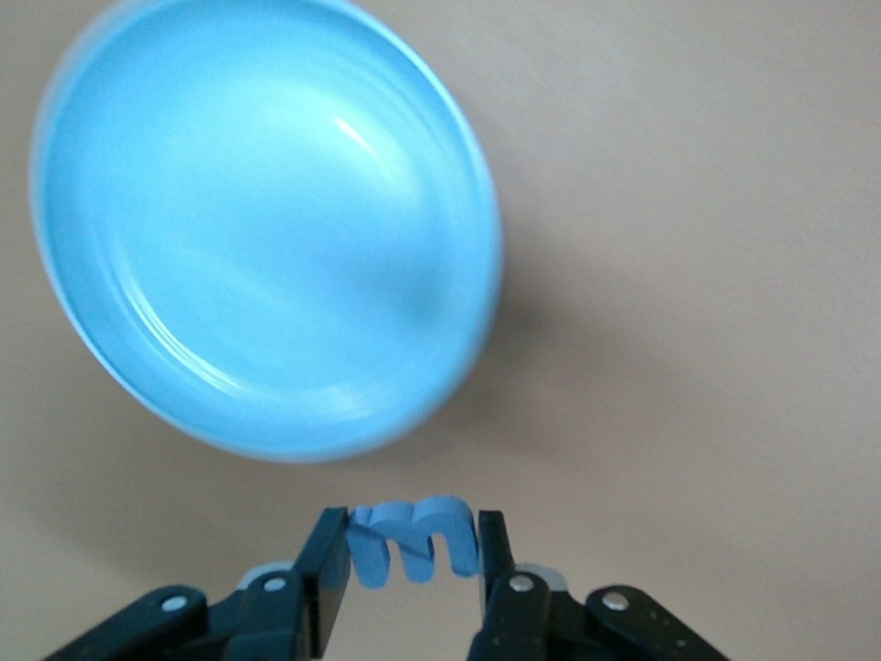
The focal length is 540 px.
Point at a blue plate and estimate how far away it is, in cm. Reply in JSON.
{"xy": [267, 214], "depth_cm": 23.8}
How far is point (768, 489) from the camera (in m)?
0.263
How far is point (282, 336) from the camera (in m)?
0.255
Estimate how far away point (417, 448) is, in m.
0.273
